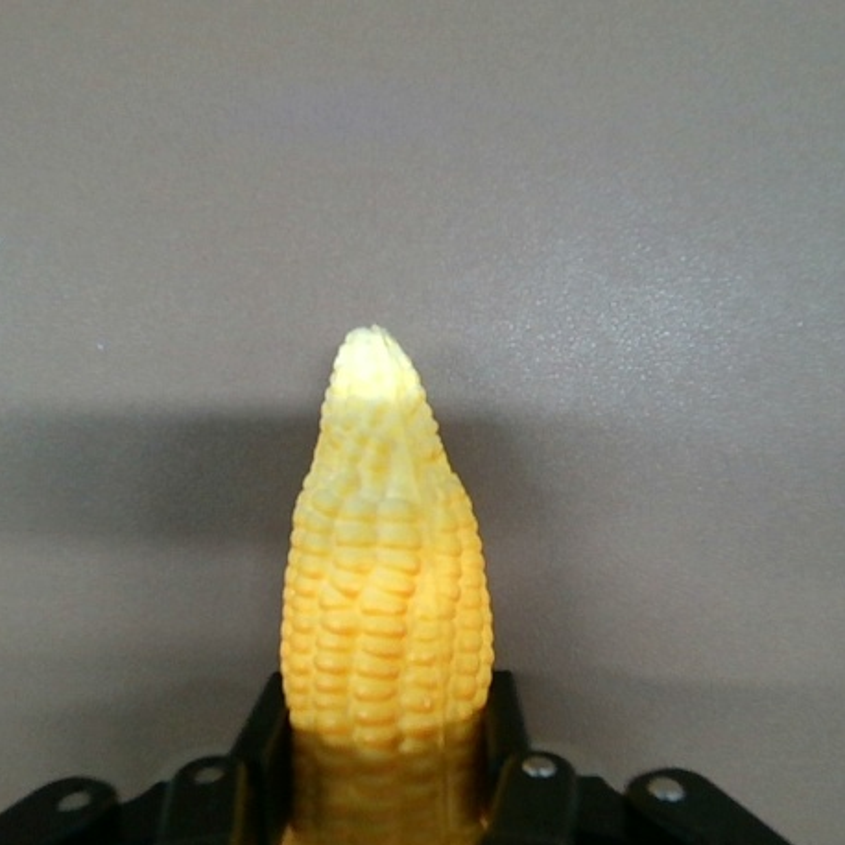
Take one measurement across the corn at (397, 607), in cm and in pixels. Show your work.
Actual size ≈ 3.9 cm
Endpoints: (284, 605), (490, 609)
Size in the image = sqrt((490 - 284)^2 + (609 - 605)^2) = 206 px
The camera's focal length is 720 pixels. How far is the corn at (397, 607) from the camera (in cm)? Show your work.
Depth = focal length * actual size / size in the image = 720 * 3.9 / 206 = 13.6 cm
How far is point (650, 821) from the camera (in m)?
0.102
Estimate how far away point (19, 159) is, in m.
0.156
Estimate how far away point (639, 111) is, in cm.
15.0
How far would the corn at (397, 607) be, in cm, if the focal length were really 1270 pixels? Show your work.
Depth = focal length * actual size / size in the image = 1270 * 3.9 / 206 = 24.0 cm
